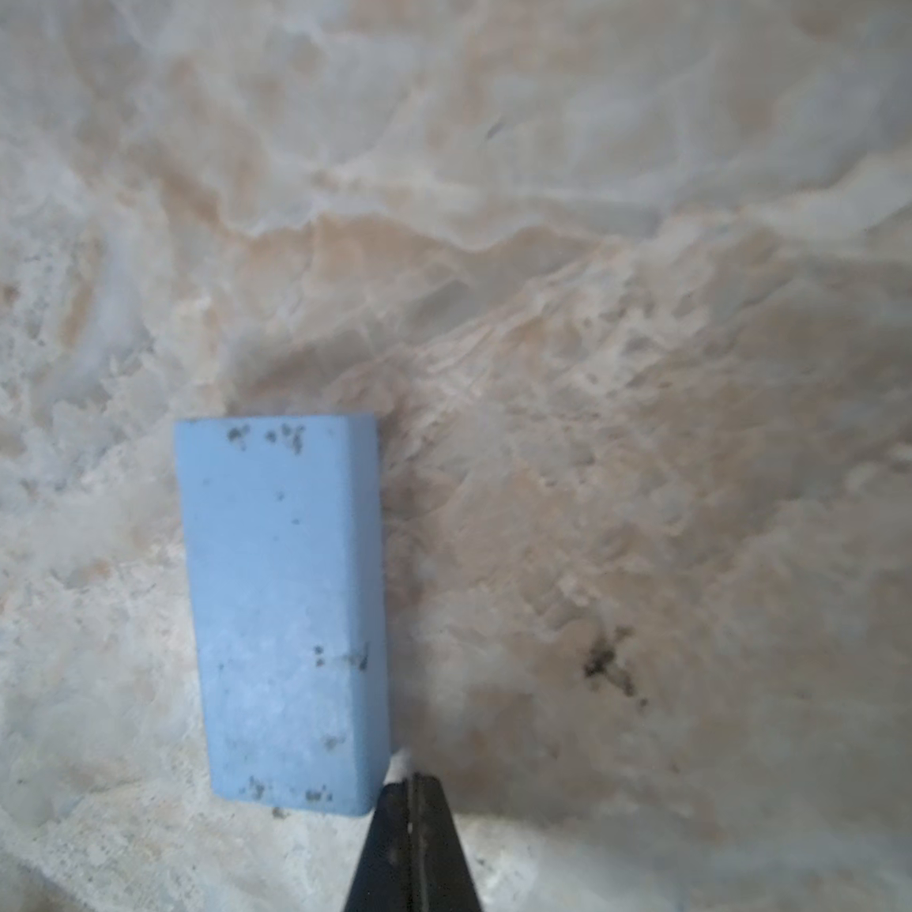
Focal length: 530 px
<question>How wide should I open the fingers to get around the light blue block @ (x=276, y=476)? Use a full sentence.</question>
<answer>To fit around the light blue block @ (x=276, y=476), the fingers should spread 3.1 cm.</answer>
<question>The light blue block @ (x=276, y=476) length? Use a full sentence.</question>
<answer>Taking its longest dimension, the light blue block @ (x=276, y=476) measures about 6.0 cm.</answer>
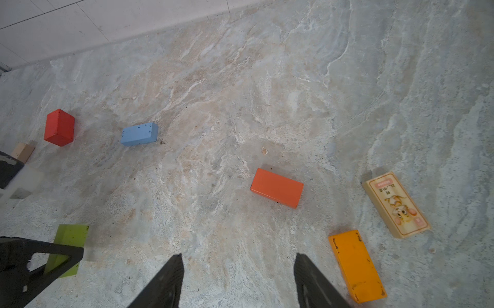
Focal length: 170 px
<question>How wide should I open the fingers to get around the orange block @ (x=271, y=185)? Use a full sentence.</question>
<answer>To fit around the orange block @ (x=271, y=185), the fingers should spread 3.0 cm.</answer>
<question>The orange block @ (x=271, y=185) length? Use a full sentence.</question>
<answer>Taking its longest dimension, the orange block @ (x=271, y=185) measures about 6.0 cm.</answer>
